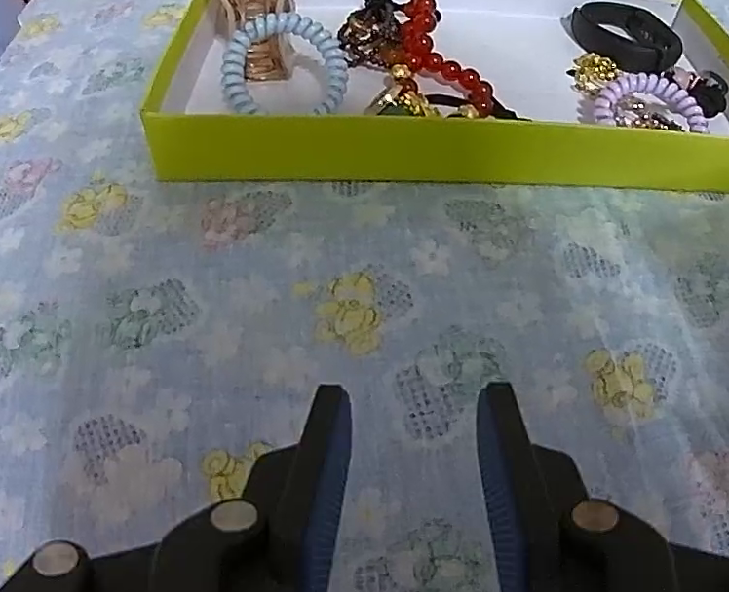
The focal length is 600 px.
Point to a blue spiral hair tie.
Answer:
(284, 64)

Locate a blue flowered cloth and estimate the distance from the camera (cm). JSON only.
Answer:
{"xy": [323, 317], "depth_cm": 19.2}

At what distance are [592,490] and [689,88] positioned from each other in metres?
0.212

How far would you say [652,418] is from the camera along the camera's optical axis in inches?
6.68

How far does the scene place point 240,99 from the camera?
0.232 metres

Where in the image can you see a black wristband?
(630,30)

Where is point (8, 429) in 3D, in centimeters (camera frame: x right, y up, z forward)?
(-11.4, -4.4, 16.4)

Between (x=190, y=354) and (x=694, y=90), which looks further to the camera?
(x=694, y=90)

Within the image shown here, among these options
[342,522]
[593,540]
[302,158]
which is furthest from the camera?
[302,158]

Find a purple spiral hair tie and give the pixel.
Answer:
[651, 90]

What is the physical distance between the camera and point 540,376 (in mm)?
179

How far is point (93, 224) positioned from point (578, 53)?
254mm

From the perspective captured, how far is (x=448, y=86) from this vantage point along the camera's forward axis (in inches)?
10.38

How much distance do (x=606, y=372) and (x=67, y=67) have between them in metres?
0.300

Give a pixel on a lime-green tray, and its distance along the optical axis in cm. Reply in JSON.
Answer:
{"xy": [469, 152], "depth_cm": 21.3}

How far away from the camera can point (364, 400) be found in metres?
0.175

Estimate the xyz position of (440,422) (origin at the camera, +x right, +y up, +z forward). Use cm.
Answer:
(2.2, -3.7, 17.1)

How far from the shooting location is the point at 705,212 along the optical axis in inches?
8.79

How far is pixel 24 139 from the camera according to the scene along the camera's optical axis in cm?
24.5

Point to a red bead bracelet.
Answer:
(416, 42)

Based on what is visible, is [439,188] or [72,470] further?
[439,188]

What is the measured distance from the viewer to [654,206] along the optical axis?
0.224 m

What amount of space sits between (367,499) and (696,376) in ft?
0.377
